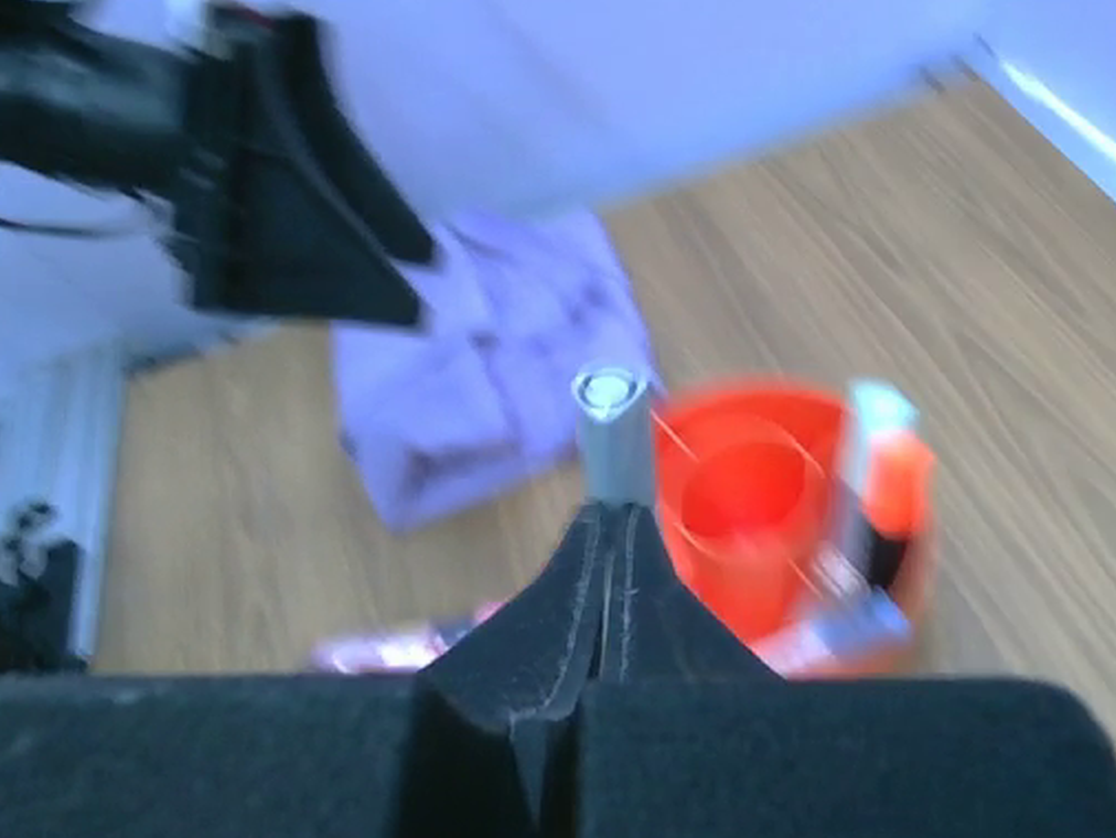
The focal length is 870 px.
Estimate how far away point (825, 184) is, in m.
0.638
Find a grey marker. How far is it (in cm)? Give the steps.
Pixel: (614, 435)
Opposite edges: (579, 439), (652, 434)
Size in the image = √((652 − 579)² + (439 − 434)²) = 73 px
Real size ≈ 1.1 cm
Distance from the camera = focal length × real size ÷ size in the image = 870 × 1.1 ÷ 73 = 13.1 cm
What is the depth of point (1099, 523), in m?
0.442
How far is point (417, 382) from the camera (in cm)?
53.0
